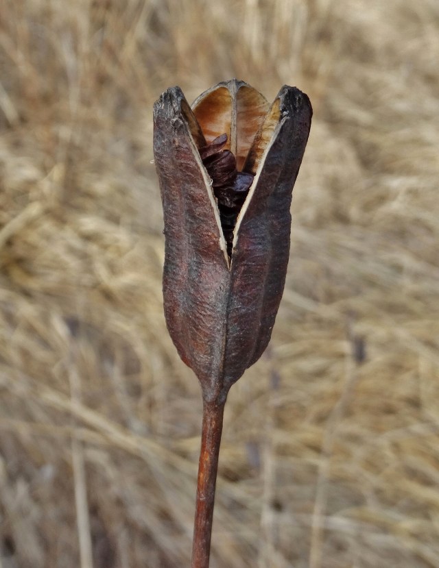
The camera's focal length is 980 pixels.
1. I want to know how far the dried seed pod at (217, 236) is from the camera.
Approx. 5.0 in
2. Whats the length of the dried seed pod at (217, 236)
Approx. 1.7 in
